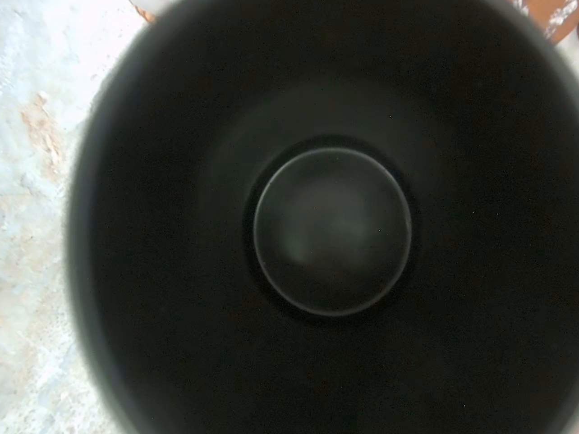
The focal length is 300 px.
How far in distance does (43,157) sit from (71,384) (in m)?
0.133

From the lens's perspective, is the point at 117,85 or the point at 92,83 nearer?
the point at 117,85

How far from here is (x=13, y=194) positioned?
221mm

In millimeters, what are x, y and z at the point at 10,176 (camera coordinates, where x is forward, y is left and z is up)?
(223, 173, 24)

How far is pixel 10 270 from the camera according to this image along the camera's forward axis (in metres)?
0.215

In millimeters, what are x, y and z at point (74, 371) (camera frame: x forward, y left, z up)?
(202, 125, -86)

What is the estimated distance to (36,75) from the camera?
0.230 metres

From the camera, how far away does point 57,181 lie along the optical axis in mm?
219

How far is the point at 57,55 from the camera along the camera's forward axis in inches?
9.07

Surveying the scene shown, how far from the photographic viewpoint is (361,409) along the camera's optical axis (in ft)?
0.222

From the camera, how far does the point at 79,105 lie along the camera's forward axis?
22.4 centimetres

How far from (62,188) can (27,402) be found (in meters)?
0.120

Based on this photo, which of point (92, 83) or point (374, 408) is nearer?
point (374, 408)

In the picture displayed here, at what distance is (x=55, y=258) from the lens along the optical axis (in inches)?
8.35

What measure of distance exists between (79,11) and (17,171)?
0.354ft

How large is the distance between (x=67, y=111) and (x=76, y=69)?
2.8 cm

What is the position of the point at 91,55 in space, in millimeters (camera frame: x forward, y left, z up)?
(227, 128, 101)

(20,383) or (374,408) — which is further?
(20,383)

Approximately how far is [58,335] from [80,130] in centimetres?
12.0

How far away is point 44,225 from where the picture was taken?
0.216 m
